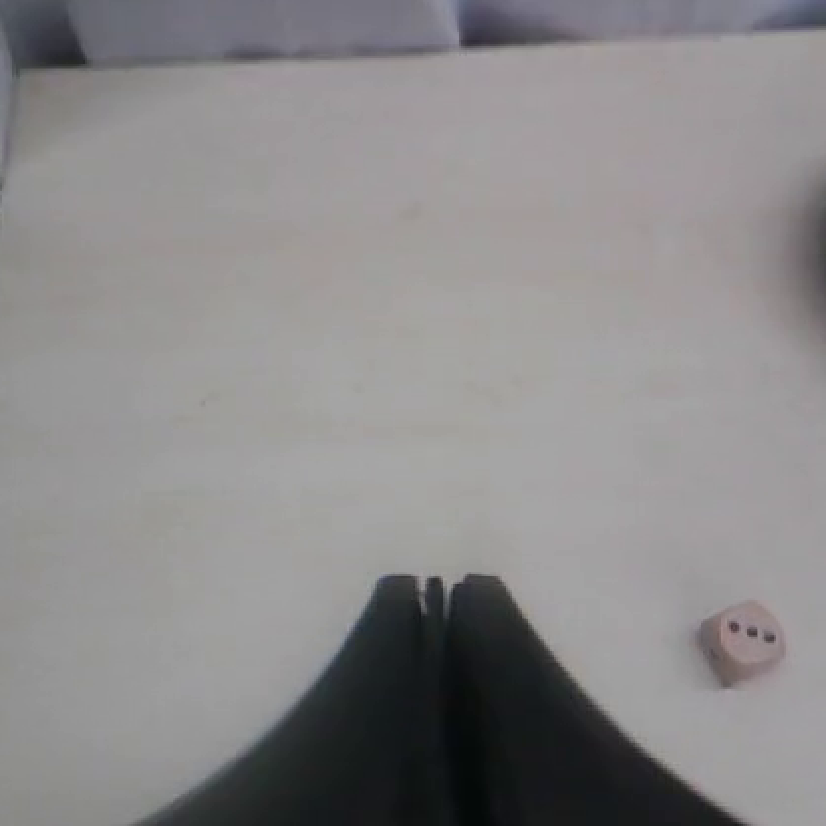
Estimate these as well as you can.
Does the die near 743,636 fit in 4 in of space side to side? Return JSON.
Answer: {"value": true}
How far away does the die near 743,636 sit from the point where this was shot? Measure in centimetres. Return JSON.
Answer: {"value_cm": 45.0}
